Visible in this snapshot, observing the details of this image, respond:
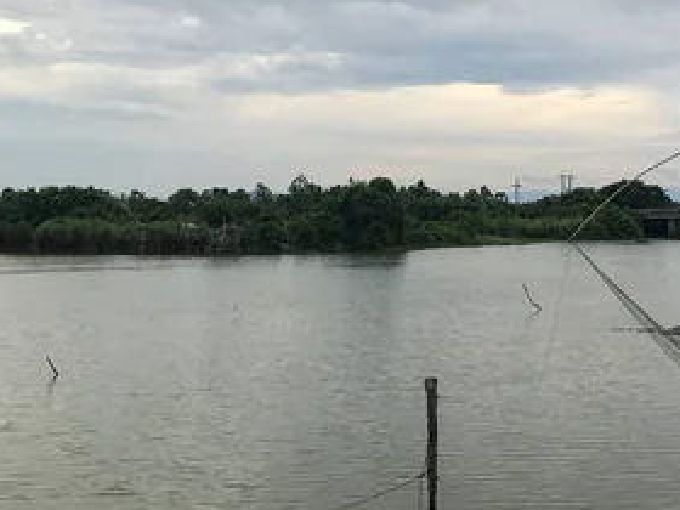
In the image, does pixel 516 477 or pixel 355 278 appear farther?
pixel 355 278

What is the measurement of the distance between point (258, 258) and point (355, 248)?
1021 centimetres

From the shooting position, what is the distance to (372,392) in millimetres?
18443

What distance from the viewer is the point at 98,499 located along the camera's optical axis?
1177 cm

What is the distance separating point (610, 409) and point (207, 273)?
37.7 meters

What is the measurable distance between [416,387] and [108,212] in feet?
212

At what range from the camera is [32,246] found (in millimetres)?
73029

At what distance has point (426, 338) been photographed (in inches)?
1022

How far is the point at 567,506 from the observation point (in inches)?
428

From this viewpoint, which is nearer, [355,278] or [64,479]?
[64,479]

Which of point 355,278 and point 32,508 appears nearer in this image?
point 32,508

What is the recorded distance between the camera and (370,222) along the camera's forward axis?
74.7 metres

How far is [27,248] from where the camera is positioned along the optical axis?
73000 mm

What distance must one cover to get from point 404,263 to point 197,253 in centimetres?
1662

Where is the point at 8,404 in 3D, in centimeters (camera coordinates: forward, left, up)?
(1777, 492, -224)

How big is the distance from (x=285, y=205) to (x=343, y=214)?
25.0 ft

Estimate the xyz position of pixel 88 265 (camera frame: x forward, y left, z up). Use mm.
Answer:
(57686, 12215, -534)

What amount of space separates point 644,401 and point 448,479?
5.74 metres

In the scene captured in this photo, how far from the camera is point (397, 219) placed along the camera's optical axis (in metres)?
76.6

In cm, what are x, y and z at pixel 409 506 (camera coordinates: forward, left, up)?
(1104, -68, -244)

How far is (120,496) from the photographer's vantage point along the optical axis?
467 inches
